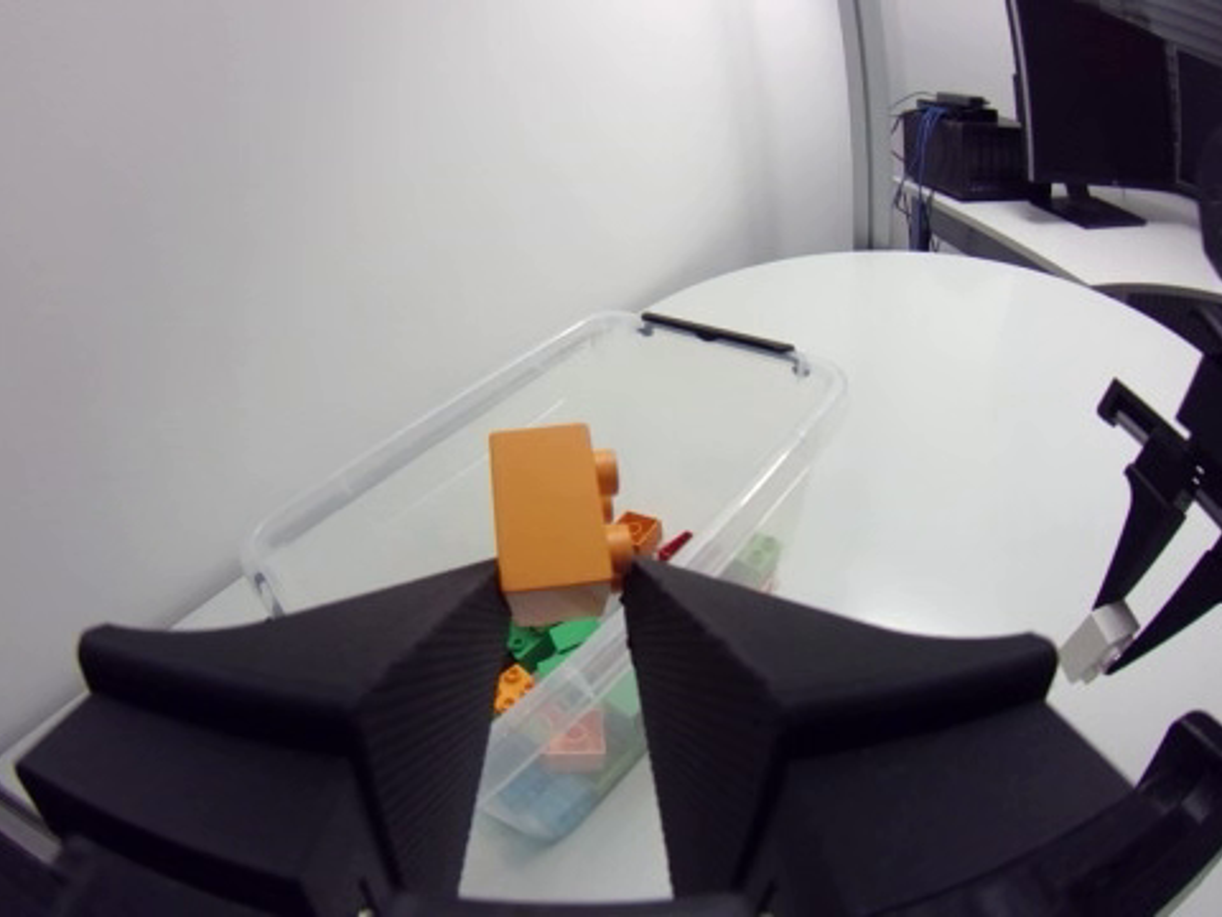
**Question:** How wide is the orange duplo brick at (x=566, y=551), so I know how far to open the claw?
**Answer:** I'd estimate 1.9 centimetres.

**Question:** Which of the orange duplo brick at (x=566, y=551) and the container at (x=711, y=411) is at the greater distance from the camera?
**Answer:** My answer is the container.

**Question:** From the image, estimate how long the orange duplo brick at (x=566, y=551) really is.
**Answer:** Best guess, 3.4 centimetres.

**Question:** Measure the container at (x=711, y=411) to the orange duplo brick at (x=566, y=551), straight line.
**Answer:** About 28.0 centimetres apart.

